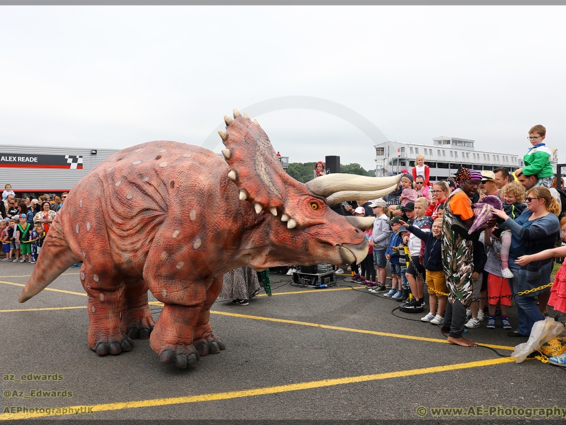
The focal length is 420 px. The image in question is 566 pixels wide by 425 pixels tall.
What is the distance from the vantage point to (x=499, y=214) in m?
4.22

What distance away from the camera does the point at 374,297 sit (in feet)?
22.3

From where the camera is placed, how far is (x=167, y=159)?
3971 millimetres

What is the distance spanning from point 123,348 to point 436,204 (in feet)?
14.6

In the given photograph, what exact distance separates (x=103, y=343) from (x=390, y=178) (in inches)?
128

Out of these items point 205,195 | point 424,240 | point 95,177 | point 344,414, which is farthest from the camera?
point 424,240

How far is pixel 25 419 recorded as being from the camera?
3.06 meters

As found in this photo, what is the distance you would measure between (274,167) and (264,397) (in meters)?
1.85

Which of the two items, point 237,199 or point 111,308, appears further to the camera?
point 111,308

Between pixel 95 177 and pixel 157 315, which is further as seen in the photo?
pixel 157 315

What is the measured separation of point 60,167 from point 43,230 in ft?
37.3

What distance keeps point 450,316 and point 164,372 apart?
10.1ft

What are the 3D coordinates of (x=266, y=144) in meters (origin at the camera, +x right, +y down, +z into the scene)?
(-0.14, -0.59, 3.63)

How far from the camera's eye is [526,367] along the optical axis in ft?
12.4

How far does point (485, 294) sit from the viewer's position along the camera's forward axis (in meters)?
5.37

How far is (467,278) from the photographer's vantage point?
436 centimetres

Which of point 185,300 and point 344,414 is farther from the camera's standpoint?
point 185,300

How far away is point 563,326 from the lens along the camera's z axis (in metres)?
4.09

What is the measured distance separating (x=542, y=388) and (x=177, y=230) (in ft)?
10.8

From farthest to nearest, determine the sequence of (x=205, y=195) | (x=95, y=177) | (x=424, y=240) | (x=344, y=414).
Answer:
(x=424, y=240)
(x=95, y=177)
(x=205, y=195)
(x=344, y=414)

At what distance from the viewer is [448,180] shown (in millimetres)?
5865

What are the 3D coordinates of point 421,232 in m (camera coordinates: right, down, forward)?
(1.73, 0.24, 5.16)

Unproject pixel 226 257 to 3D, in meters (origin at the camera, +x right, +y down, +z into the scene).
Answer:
(-0.49, 0.39, 3.66)
